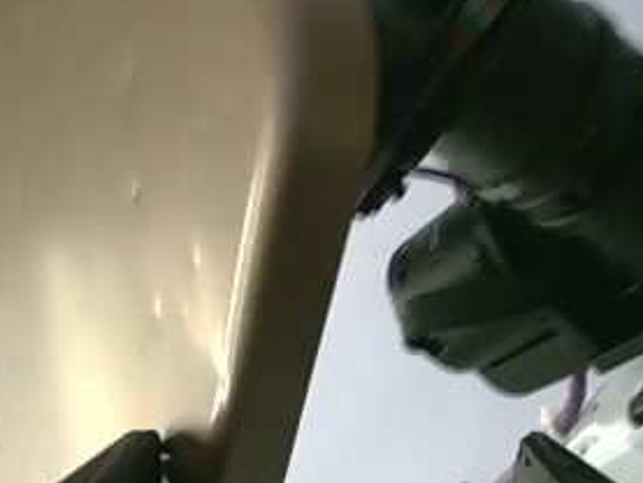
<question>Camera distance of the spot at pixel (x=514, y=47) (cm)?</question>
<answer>Close to 22.5cm.</answer>
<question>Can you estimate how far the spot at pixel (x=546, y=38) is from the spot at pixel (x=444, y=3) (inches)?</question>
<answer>Around 1.7in.</answer>
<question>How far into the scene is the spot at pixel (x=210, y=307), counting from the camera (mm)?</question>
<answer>Depth: 127mm.</answer>
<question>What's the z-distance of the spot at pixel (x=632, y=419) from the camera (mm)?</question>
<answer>Looks like 296mm.</answer>
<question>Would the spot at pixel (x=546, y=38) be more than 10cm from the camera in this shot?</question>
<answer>yep</answer>
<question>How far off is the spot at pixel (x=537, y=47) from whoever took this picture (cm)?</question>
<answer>22.7cm, roughly.</answer>
